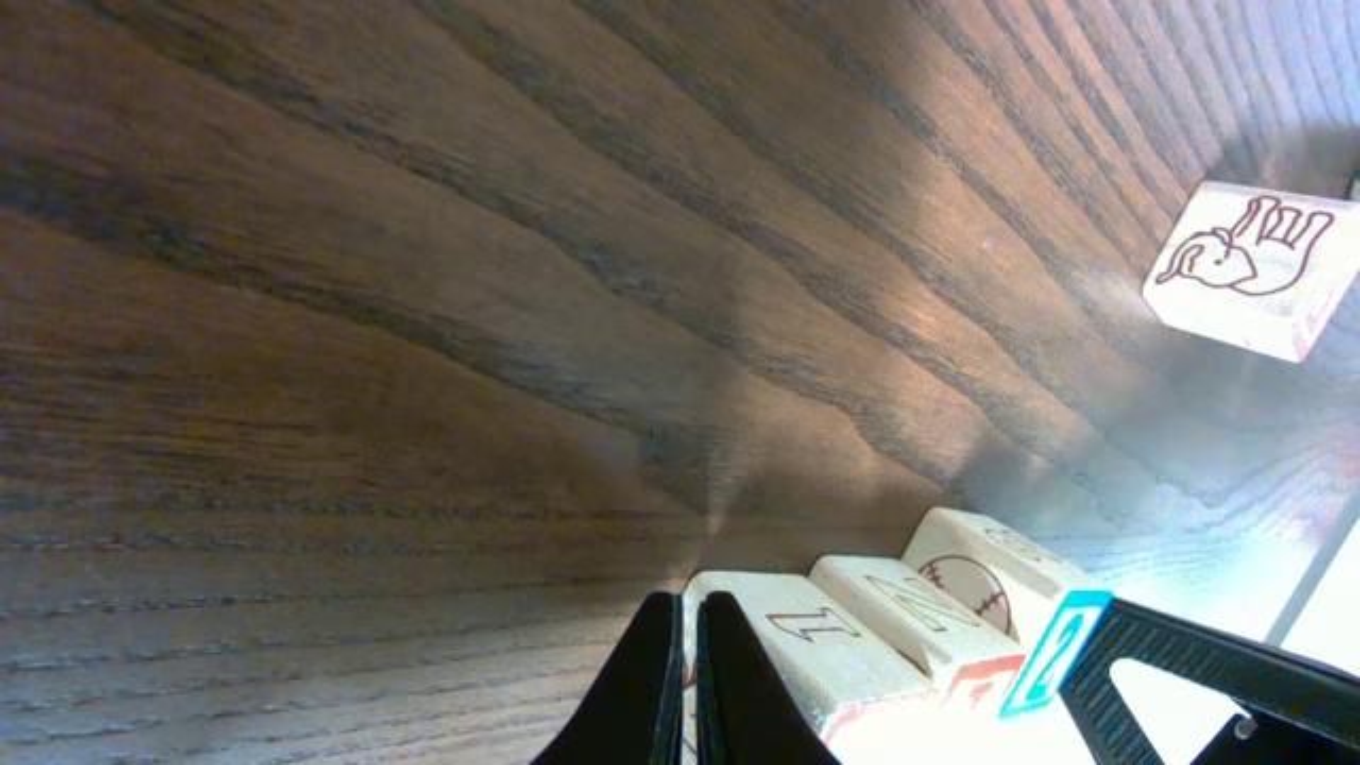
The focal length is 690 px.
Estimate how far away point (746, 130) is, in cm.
8.2
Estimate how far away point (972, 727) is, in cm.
12.1
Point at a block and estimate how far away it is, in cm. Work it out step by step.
Pixel: (1259, 262)
Edges: (1231, 342), (1276, 191)
Size in pixels = √((1276 − 1231)² + (342 − 191)²) = 158 px
True size ≈ 3.4 cm
Depth = focal length × true size / size in pixels = 690 × 3.4 / 158 = 14.8 cm
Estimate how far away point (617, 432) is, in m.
0.09
